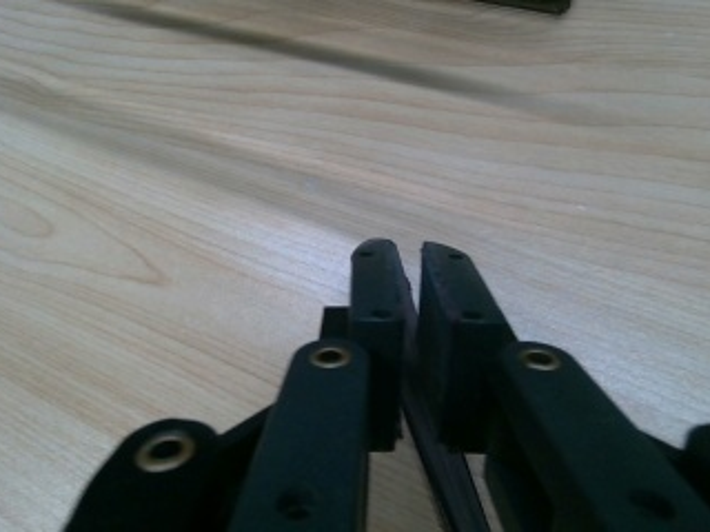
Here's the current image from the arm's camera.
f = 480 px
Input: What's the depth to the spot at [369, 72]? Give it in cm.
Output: 18.4 centimetres
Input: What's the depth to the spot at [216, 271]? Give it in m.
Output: 0.144 metres
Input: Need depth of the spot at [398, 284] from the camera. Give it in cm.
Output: 8.8 centimetres
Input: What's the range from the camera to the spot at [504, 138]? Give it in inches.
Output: 6.2 inches
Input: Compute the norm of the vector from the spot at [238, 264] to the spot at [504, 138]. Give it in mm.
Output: 94 millimetres
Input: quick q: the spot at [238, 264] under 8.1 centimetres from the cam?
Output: no
